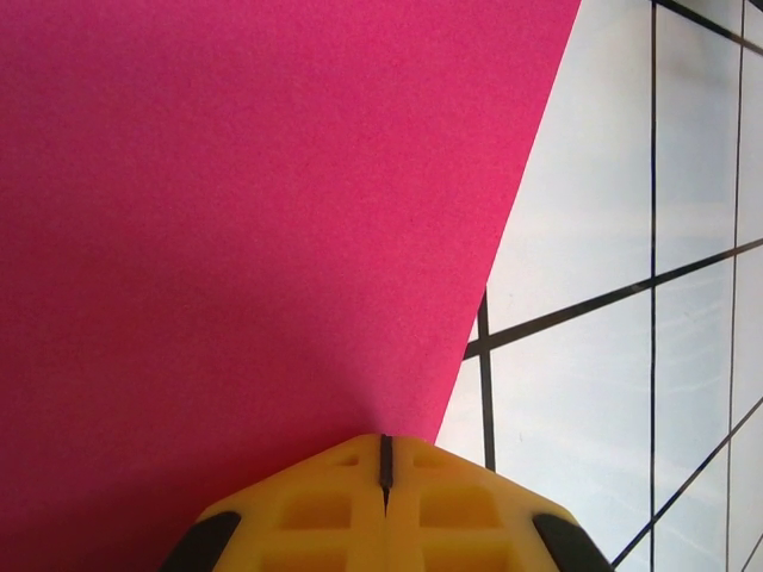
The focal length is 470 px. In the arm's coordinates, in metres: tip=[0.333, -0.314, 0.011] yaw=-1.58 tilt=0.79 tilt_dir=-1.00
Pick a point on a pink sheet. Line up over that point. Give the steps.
Pink sheet: at (258, 193)
Going straight down, the gripper lands at: (380, 457)
Error right in the picture ≈ -0.025 m
Error up in the picture ≈ 0.050 m
Picture right, in the arm's axes = (cos(yaw), sin(yaw)) = (cos(-1.58), sin(-1.58)) = (-0.009, -1.000)
Picture up, in the arm's axes = (-sin(yaw), cos(yaw)) = (1.000, -0.009)
Move = error right · picture right + error up · picture up = -0.025 · (-0.009, -1.000) + 0.050 · (1.000, -0.009) = (0.050, 0.025) m
Target = tip + move = (0.333, -0.314) + (0.050, 0.025) = (0.383, -0.289) m
Length of the move = √(0.050² + 0.025²) = 0.056 m
Lined up before the move (within 0.02 m)? 0.056 ≥ 0.02, so no
